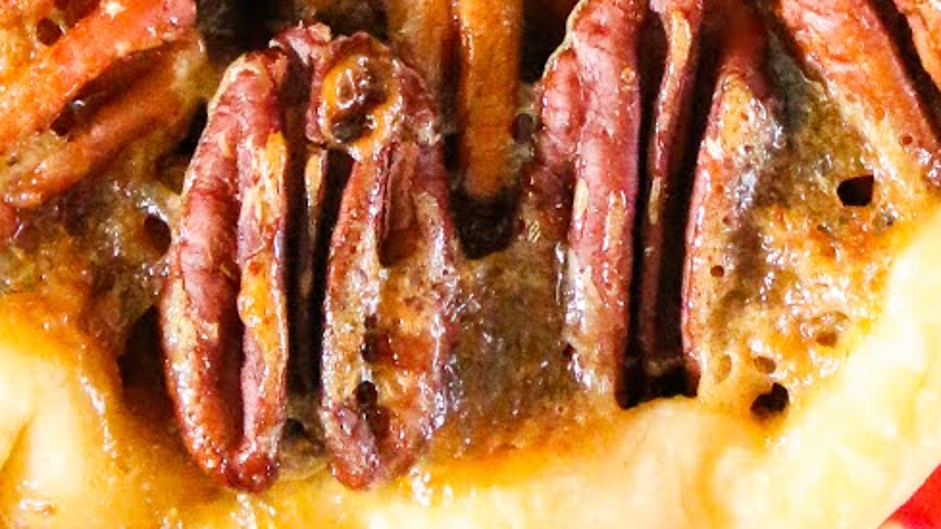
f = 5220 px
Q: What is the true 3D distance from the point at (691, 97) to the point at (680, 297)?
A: 1.5 cm
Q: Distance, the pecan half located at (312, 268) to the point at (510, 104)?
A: 1.8 cm
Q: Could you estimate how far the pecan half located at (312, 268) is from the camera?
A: 35.4 cm
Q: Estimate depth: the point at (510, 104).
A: 36.0 cm
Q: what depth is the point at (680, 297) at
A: 35.9 cm
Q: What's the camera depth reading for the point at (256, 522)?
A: 36.4 cm
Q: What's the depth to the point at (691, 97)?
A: 35.3 cm
